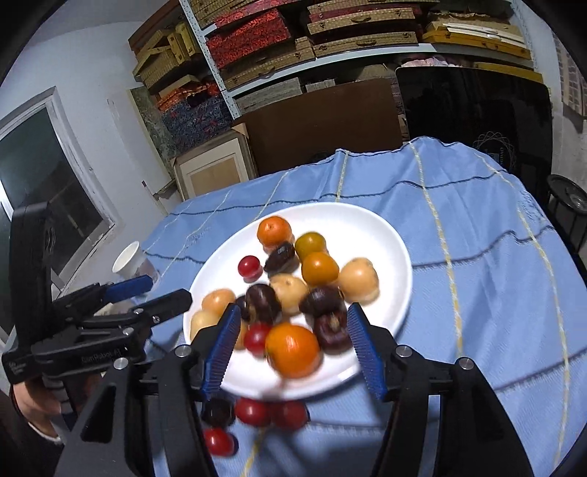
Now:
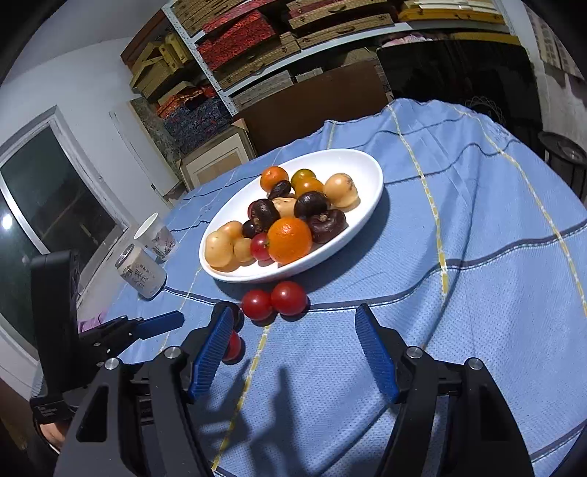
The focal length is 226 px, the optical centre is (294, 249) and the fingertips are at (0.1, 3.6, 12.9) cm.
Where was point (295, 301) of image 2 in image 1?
[294, 417]
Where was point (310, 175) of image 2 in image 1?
[321, 246]
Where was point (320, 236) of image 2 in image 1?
[328, 347]
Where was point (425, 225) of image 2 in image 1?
[445, 343]
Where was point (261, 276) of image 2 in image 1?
[259, 395]
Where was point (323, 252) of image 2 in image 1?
[333, 384]
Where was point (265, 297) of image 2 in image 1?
[261, 409]
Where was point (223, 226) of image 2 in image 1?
[212, 295]
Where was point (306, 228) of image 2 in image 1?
[312, 339]
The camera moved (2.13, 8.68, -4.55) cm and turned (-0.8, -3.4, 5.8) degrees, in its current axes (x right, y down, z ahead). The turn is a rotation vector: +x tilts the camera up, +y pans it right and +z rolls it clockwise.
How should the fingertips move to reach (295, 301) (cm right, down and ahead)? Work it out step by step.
Same point in image 1: (294, 417)
Lens distortion: too large to triangulate
Depth: about 18.0 cm
Right of the camera = (x - centre x) * depth / focal length = (295 - 294) * 18.0 / 226 = 0.1 cm
Down from the camera = (y - centre y) * depth / focal length = (301 - 249) * 18.0 / 226 = 4.1 cm
Offset = (right, down, depth) - fingertips = (0.1, 4.1, 18.0) - (0.1, 3.6, 12.9) = (0.0, 0.5, 5.1) cm
Between the fingers? no
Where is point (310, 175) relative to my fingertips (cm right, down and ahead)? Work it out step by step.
Same point in image 1: (321, 246)
Lens distortion: small
Without the rotation = (321, 246) rotated by (0.8, 3.4, -5.8) degrees = (334, 239)
Disparity in y = 239 - 175 = 64 px
Pixels from centre = 239 - 249 = -10 px
Depth = (focal length * move down - pixels from centre * move ahead) / disparity = (226 * 8.68 - (-10) * (-4.55)) / 64 = (1961.68 - 45.5) / 64 = 1916.18 / 64 = 29.9 cm
Right of the camera: about 2.1 cm
Down from the camera: about -10.1 cm
Offset = (right, down, depth) - fingertips = (2.1, -10.1, 29.9) - (0.1, 3.6, 12.9) = (2.0, -13.7, 17.0) cm
Between the fingers? no
